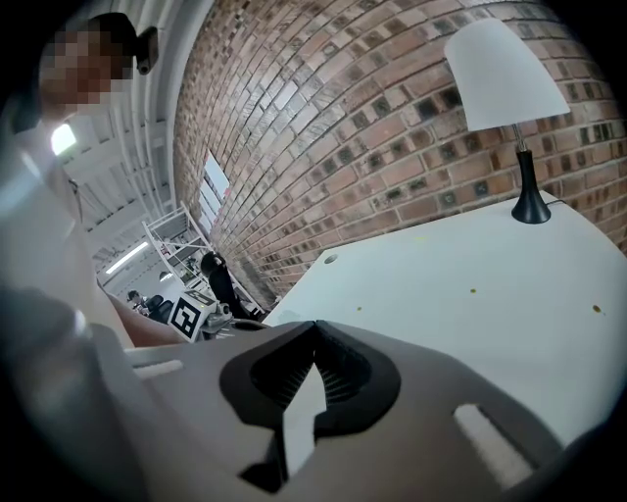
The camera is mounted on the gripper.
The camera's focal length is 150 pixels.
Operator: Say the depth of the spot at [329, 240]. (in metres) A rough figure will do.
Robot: It's 0.64 m away.
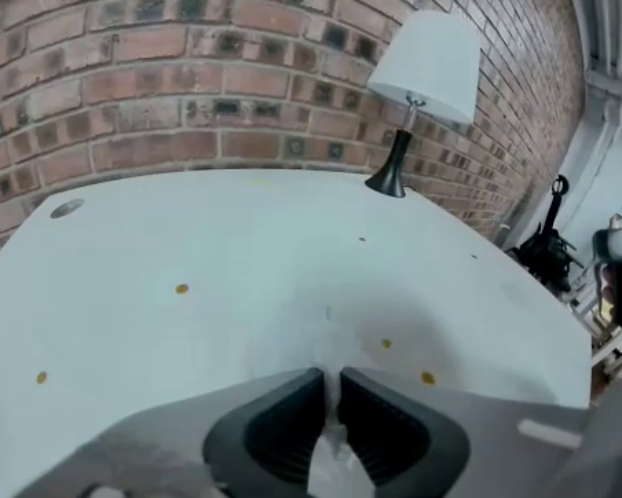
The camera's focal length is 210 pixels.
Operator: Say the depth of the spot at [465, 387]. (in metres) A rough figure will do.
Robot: It's 0.11 m away.
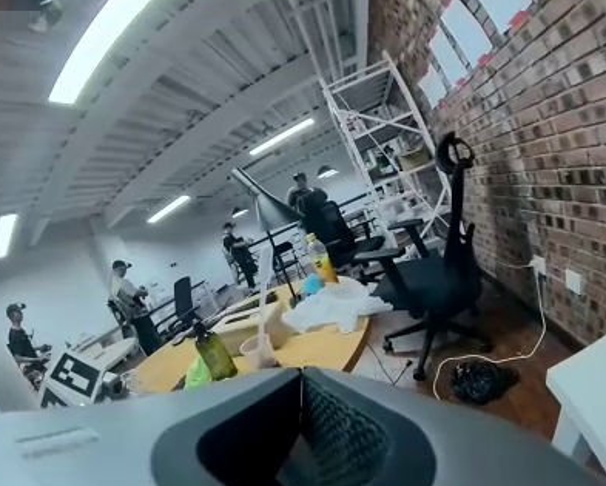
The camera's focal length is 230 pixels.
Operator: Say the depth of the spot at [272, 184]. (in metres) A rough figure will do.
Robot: It's 4.62 m away.
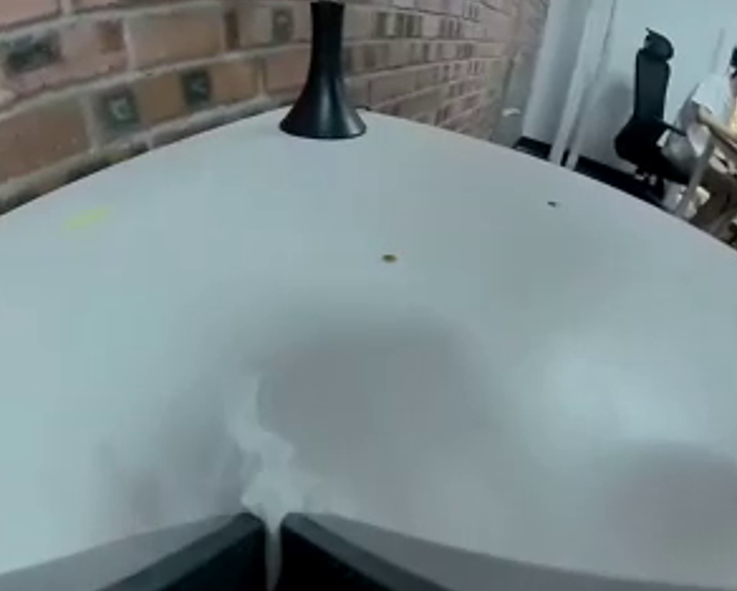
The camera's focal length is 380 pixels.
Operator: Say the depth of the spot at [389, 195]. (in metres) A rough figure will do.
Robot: It's 0.29 m away.
